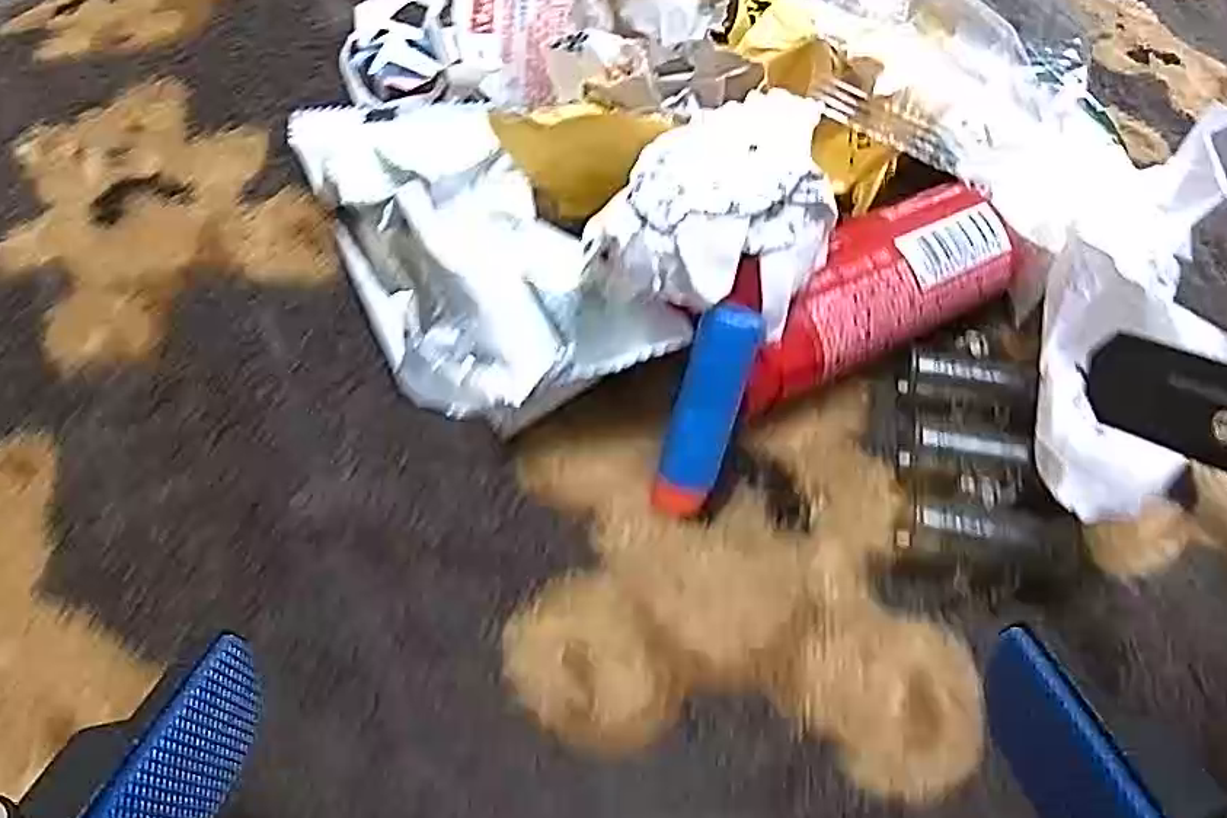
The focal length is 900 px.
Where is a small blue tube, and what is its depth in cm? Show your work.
Position in the image: (727, 344)
Opposite edges: (670, 514), (740, 304)
Size in the image = √((740 − 670)² + (514 − 304)²) = 221 px
Physical size ≈ 4.6 cm
Depth = focal length × physical size ÷ size in the image = 900 × 4.6 ÷ 221 = 18.7 cm
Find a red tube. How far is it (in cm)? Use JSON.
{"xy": [929, 258], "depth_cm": 20.6}
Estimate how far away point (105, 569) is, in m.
0.164
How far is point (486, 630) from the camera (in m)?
0.168
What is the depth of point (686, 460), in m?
0.182
